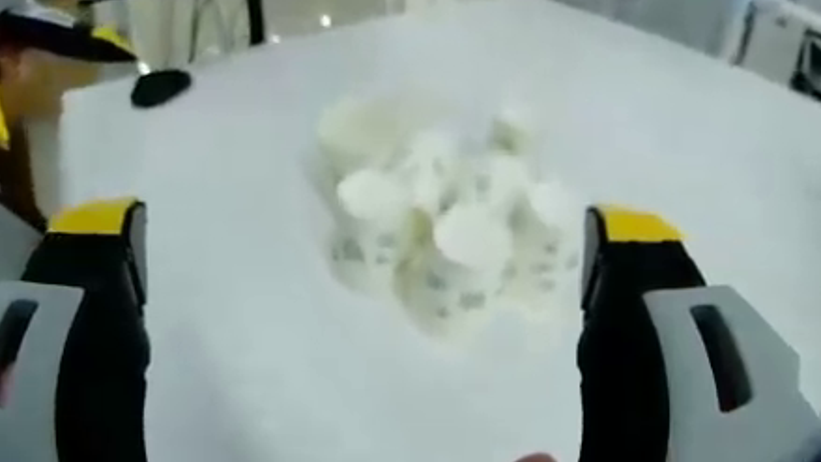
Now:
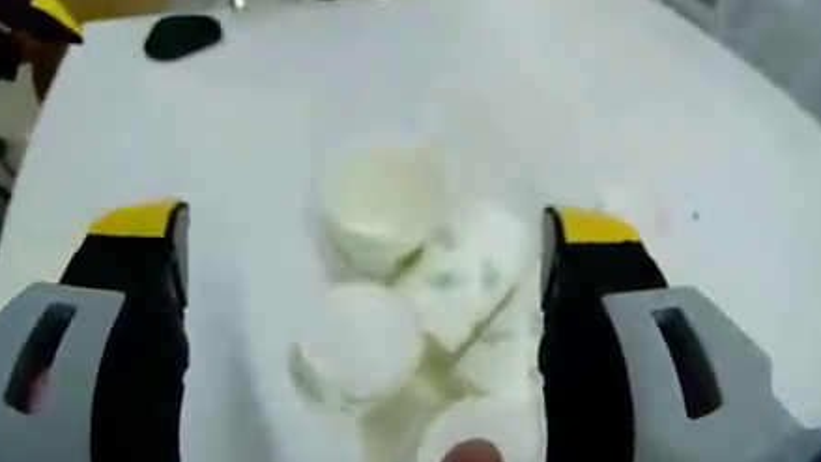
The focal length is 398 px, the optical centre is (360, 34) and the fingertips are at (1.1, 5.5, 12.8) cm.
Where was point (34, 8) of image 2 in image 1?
[97, 38]
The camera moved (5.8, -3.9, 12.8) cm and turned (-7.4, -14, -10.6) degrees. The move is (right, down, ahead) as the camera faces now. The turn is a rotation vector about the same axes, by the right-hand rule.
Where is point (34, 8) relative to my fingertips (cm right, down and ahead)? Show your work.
In image 1: (97, 38)
Lens distortion: too large to triangulate
Depth ~ 20.0 cm
Right of the camera ~ -21.9 cm
Down from the camera ~ -1.8 cm
Offset = (right, down, depth) - fingertips = (-21.9, -1.8, 20.0) - (1.1, 5.5, 12.8) = (-23.0, -7.3, 7.2) cm
Is that point where the fingertips would close? no
